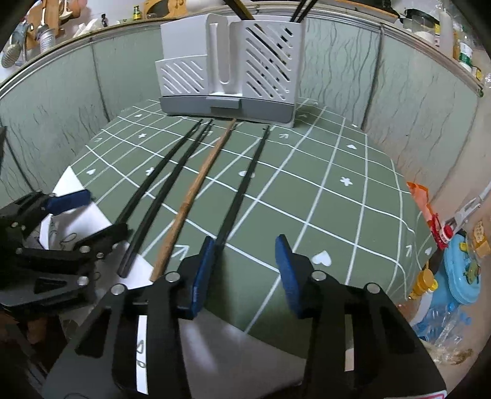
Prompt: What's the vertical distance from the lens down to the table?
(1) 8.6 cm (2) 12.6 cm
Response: (2)

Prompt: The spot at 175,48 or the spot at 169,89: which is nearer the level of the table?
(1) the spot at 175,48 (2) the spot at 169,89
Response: (2)

